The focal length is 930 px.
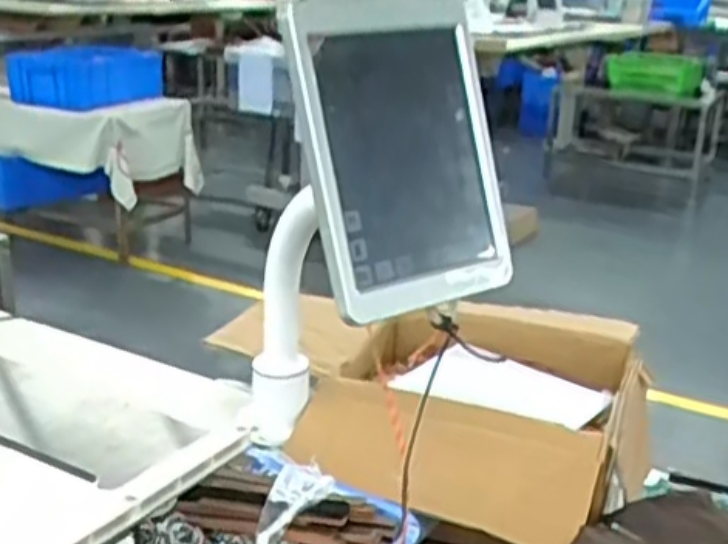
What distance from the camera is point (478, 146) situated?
692mm

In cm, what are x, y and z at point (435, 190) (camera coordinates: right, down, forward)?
(4.9, -5.6, 64.7)

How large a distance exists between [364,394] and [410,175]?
0.914 ft

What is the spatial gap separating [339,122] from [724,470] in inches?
84.45

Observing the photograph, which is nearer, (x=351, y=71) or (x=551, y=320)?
(x=351, y=71)

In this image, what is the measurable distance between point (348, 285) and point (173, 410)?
420mm

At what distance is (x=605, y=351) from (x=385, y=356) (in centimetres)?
24.0

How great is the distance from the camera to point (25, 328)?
3.472ft

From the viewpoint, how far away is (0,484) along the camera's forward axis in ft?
1.784

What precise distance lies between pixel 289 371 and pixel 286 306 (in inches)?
2.58

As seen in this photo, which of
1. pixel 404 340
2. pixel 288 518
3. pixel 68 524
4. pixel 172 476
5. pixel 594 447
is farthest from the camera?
pixel 404 340

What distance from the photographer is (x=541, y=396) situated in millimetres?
984

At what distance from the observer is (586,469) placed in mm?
777

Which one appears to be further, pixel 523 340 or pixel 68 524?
pixel 523 340

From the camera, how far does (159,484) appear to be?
0.558m

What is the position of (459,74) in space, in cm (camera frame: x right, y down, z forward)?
(7.2, -14.8, 70.2)

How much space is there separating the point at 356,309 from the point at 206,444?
130 mm

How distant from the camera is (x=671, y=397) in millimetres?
2446

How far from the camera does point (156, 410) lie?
980mm

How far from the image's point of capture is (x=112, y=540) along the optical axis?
521 mm

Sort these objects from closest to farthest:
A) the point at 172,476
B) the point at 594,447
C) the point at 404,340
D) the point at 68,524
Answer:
the point at 68,524
the point at 172,476
the point at 594,447
the point at 404,340

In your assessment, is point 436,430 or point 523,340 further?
point 523,340

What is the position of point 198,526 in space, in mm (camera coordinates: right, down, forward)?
(-118, 182, 665)
